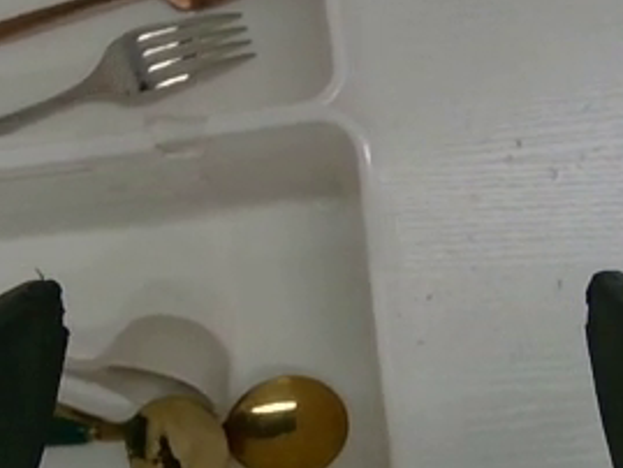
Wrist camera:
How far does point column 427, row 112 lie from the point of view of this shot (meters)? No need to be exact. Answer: ~0.38 m.
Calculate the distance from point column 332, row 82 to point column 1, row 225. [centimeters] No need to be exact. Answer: ~17 cm.
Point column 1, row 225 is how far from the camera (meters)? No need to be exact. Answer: ~0.38 m.
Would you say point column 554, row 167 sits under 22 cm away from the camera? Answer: No.
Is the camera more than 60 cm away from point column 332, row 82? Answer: No.
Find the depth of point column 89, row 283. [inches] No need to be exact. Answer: ~15 in.
